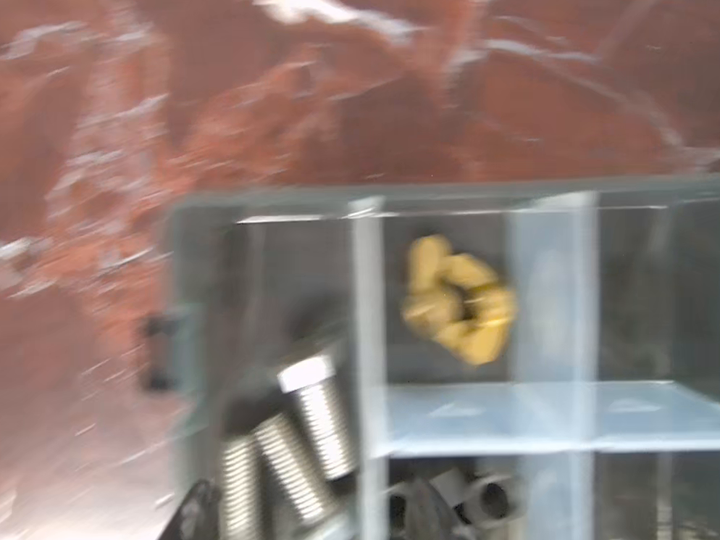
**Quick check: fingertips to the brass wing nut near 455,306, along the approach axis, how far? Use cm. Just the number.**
9.9

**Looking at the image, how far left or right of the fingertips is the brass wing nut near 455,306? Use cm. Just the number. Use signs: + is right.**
5.7

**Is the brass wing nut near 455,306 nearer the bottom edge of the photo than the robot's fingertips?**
no

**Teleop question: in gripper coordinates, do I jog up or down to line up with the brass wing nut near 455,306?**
down

